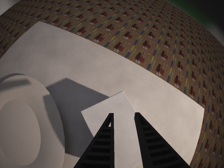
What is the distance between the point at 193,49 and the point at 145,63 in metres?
1.318

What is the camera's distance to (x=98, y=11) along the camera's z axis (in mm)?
1653

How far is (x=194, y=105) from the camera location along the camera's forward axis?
209mm

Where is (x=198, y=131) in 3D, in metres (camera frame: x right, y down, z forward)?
(0.213, 0.117, 0.183)

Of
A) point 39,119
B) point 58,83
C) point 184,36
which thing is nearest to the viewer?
point 39,119

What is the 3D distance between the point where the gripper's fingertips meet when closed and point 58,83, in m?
0.155

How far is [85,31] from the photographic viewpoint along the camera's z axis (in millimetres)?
1379

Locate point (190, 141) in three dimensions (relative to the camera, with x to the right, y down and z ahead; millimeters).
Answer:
(179, 130, 173)

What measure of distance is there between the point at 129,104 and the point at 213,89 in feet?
7.089

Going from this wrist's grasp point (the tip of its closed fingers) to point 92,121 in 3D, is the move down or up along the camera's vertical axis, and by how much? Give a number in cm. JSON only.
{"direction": "down", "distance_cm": 1.8}

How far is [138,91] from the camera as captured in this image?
0.673ft

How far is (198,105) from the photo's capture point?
21.1 cm

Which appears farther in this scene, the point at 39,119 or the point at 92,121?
the point at 39,119

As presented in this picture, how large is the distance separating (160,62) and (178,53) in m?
0.497

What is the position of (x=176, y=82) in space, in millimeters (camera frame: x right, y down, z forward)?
(844, -25, 1229)

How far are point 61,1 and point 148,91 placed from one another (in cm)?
278.5

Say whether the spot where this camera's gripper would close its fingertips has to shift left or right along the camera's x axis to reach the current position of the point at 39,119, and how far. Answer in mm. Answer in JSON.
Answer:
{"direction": "left", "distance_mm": 140}

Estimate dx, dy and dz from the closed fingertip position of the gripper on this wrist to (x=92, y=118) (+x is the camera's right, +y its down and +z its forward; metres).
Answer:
(-0.035, 0.014, 0.034)

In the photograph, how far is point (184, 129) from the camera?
0.183 m

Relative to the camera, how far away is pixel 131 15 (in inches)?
67.07

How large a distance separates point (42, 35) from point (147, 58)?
1.274 meters

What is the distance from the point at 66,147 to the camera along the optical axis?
0.483 ft

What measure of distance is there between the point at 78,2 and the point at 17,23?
57.08 inches

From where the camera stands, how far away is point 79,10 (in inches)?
63.76

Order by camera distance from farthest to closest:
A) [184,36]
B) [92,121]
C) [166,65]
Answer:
[184,36]
[166,65]
[92,121]

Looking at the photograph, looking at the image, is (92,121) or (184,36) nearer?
(92,121)
